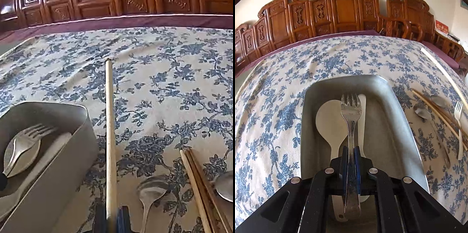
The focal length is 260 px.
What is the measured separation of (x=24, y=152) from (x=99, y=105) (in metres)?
0.14

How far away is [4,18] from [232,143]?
1.91 meters

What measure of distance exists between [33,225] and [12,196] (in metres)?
0.07

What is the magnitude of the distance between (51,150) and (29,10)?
5.263ft

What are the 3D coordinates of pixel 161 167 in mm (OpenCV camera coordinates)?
(47, 53, 265)

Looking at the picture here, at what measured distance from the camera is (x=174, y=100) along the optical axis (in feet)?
1.17

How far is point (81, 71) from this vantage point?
19.71 inches

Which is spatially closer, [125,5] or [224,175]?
[224,175]

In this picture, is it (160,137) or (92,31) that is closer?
(160,137)

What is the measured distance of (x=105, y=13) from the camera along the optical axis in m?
1.38

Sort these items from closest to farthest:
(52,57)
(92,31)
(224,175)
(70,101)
(224,175)
(70,101)
(52,57)
(92,31)

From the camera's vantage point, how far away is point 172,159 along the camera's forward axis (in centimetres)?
27.2

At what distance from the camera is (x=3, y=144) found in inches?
12.12

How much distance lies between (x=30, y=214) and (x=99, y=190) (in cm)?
8.1

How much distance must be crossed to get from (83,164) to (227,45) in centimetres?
40.6

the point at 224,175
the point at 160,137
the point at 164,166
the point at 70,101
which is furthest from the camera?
the point at 70,101

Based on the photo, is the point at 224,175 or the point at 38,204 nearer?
the point at 38,204

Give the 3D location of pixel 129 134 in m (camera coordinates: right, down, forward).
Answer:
(0.016, 0.022, 0.320)

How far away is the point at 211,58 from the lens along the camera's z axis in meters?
0.46

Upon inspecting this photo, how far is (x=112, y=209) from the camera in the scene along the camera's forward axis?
0.12 meters

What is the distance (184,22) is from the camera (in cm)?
103.8

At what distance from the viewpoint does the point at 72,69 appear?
52.3 centimetres

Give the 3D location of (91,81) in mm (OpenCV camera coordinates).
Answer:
(-44, -64, 464)
